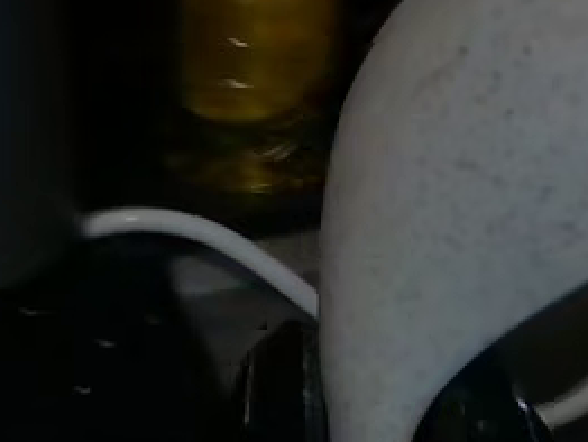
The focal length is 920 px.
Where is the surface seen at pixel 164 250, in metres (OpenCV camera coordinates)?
(-0.058, 0.013, 0.412)

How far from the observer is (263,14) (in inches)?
17.39

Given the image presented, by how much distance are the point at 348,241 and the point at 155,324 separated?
28.5 cm

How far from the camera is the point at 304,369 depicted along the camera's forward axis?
0.273 ft

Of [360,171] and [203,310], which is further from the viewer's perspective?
[203,310]

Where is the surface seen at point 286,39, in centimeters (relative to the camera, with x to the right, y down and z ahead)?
(-0.4, -8.9, 44.9)

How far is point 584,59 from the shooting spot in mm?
68

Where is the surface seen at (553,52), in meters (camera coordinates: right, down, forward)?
(0.020, -0.013, 0.069)

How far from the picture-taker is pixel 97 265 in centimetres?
38.8

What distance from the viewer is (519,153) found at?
0.229 ft

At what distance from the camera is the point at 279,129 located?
465mm

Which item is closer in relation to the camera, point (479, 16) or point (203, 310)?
point (479, 16)

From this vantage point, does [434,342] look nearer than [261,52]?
Yes

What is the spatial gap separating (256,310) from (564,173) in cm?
34.8

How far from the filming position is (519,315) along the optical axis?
0.07m

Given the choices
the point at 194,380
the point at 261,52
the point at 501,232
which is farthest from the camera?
the point at 261,52

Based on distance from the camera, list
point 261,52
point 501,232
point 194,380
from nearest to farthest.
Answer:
point 501,232
point 194,380
point 261,52

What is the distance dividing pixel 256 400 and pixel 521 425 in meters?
0.02

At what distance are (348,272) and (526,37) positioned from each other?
0.03 metres

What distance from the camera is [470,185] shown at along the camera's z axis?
72mm

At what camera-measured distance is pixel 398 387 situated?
0.257 ft
